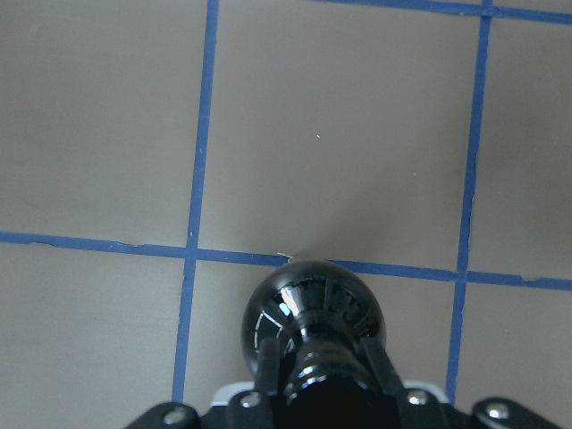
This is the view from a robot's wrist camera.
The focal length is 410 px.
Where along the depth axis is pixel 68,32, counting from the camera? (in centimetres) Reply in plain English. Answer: Close to 36.9cm.
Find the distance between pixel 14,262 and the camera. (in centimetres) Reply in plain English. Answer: Somewhere near 36.8cm.
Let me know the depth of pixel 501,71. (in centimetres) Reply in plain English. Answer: The depth is 37.1cm.
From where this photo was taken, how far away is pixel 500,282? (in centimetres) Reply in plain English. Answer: Somewhere near 37.0cm.
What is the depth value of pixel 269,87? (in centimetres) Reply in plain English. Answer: Close to 37.0cm.
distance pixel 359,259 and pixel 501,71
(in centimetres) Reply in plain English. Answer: Just about 21.2cm.
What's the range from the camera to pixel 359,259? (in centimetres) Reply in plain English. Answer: 37.0cm, roughly.
